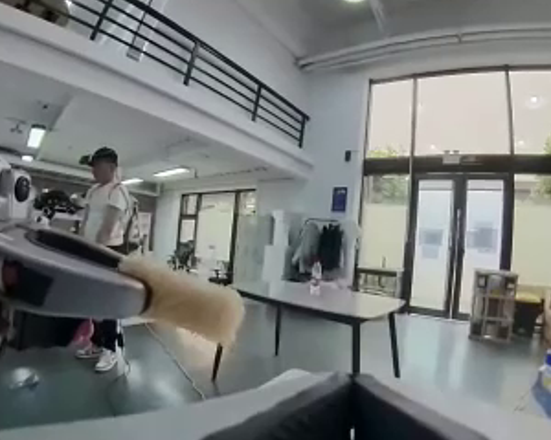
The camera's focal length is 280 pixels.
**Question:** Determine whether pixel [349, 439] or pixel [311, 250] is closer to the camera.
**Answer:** Pixel [349, 439].

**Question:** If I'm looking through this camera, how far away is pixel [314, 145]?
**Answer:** 16.1 ft.

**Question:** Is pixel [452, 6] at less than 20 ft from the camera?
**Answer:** Yes.

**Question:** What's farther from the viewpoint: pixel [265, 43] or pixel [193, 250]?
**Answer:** Pixel [193, 250].

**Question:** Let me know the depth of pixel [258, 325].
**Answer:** 11.4 ft.

